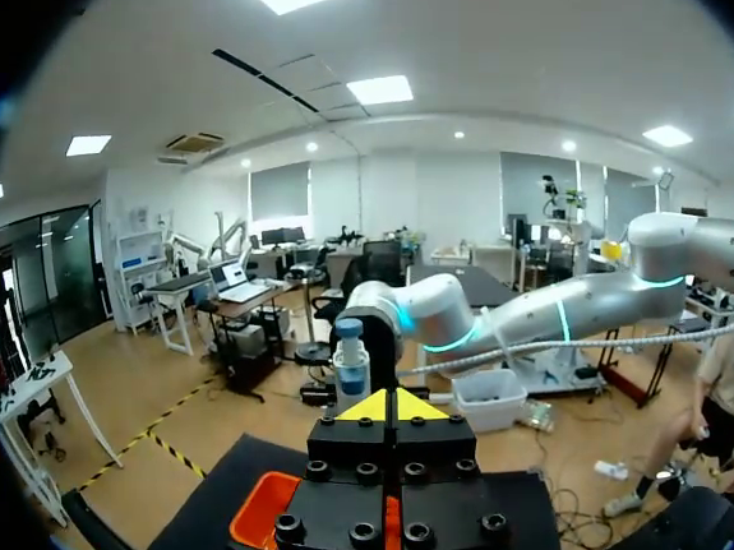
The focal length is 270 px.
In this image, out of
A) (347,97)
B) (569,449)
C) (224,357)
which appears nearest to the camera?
(569,449)

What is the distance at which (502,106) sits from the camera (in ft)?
8.02

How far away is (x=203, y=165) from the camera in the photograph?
12.593 feet

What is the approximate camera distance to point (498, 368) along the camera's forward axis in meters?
1.52

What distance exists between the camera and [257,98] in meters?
2.23

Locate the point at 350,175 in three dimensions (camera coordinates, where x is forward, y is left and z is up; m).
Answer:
(5.007, 0.342, 1.929)

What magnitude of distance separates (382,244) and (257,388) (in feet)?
6.71

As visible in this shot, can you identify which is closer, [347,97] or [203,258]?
[203,258]

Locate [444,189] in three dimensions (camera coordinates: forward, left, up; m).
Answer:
(4.591, -1.380, 1.563)

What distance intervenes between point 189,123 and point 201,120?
15.2cm

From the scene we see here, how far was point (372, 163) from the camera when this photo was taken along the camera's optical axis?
4715 millimetres

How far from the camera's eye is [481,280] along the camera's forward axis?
193.5cm

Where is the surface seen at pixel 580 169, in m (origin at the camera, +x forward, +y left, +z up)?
(3.773, -4.077, 2.171)

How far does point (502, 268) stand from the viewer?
14.679 ft

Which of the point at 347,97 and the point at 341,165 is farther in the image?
the point at 341,165

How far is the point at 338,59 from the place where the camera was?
67.33 inches

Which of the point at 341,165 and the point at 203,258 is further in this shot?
the point at 341,165

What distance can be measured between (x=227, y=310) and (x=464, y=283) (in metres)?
1.65

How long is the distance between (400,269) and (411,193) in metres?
2.21

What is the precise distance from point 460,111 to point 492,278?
2.24 metres

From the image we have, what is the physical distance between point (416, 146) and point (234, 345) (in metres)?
4.16

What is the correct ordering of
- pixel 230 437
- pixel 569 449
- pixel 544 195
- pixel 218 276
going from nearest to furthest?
pixel 569 449
pixel 230 437
pixel 218 276
pixel 544 195

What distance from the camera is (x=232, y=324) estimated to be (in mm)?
2423
